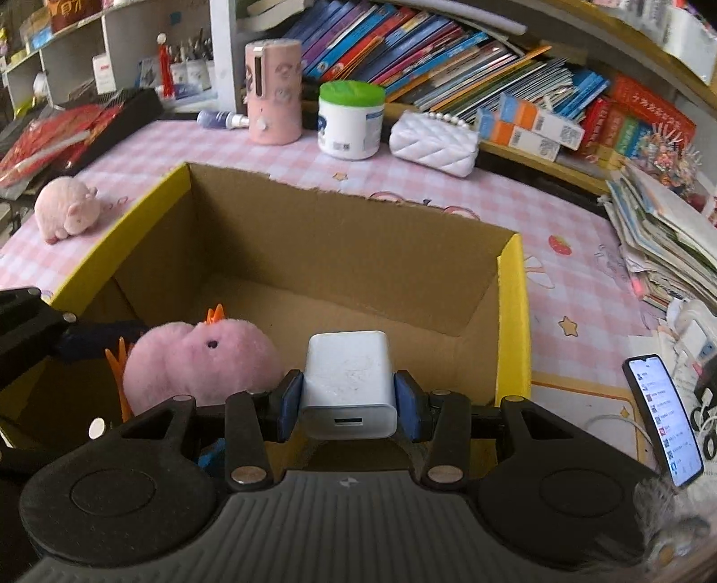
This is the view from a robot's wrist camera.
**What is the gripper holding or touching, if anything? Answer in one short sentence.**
It is holding a white block with a small port on its end.

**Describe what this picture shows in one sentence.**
A black robotic gripper is working above an open box on a table with a pink checkered cover, with books, a phone and other household items around it.

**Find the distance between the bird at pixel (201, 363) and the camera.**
12.5 cm

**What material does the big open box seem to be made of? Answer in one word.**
Cardboard

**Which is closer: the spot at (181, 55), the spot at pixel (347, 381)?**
the spot at pixel (347, 381)

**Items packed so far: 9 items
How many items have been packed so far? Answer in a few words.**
9 items

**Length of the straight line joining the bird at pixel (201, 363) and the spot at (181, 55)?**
89.5 cm

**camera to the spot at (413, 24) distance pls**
40.8 cm

